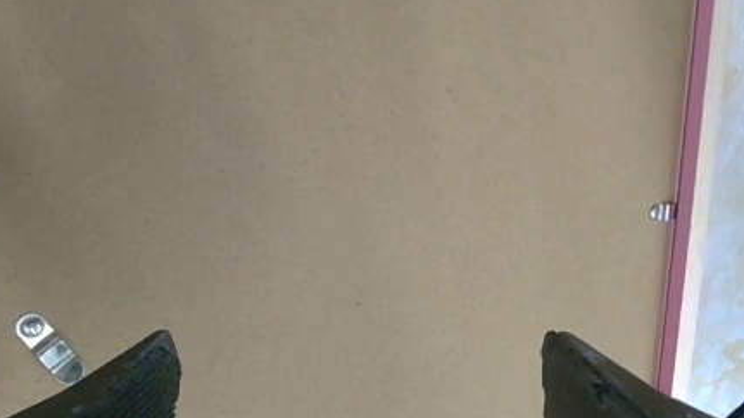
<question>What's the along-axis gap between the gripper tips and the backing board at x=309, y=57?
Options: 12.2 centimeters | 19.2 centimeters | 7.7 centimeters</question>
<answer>12.2 centimeters</answer>
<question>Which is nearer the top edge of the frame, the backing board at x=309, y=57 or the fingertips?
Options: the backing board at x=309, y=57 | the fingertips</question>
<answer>the backing board at x=309, y=57</answer>
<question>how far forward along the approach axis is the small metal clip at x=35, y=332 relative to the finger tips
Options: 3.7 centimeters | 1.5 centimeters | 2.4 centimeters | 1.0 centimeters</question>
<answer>3.7 centimeters</answer>
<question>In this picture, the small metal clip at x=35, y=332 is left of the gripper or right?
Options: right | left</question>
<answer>left</answer>
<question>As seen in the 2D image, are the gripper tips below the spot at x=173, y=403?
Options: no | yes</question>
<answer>no</answer>
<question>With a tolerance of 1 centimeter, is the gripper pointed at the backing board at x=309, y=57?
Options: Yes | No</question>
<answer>No</answer>
